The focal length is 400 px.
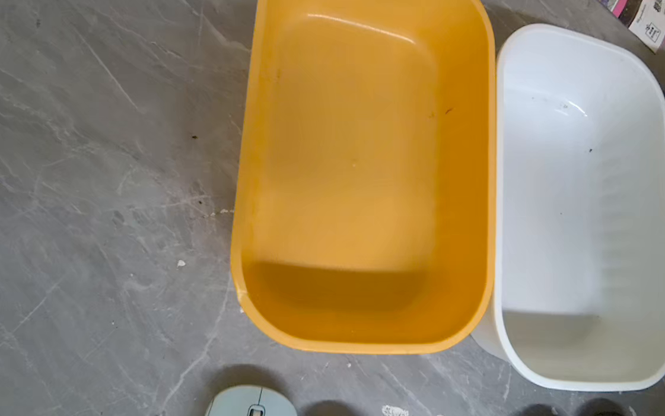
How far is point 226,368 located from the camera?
10.42 inches

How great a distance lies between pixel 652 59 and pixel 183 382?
52.5cm

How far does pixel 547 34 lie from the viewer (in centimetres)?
29.6

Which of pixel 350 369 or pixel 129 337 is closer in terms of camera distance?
pixel 129 337

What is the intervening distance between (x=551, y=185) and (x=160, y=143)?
320 millimetres

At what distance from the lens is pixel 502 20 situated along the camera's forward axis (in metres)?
0.366

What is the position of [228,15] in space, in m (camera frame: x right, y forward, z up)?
(-0.076, 0.305, 0.133)

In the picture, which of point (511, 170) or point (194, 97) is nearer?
point (194, 97)

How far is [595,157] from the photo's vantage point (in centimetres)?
35.7

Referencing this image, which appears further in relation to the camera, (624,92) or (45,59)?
(624,92)

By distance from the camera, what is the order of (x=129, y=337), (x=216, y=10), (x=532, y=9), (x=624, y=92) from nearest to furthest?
(x=129, y=337), (x=216, y=10), (x=624, y=92), (x=532, y=9)

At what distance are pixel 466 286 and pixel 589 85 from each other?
8.74 inches

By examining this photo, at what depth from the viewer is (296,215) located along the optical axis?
0.290 m

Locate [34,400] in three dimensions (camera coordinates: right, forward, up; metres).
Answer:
(-0.171, 0.240, -0.105)

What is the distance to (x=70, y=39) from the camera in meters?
0.278

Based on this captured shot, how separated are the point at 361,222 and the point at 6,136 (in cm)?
23.1

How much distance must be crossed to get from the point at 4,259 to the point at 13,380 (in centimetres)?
6.6

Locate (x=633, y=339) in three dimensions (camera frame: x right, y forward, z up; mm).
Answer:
(243, 302, -99)

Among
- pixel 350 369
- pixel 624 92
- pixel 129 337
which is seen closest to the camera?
pixel 129 337

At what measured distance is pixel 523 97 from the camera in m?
0.352

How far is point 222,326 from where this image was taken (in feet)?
0.881

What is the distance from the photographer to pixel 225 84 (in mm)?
296

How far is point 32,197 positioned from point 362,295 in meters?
0.218
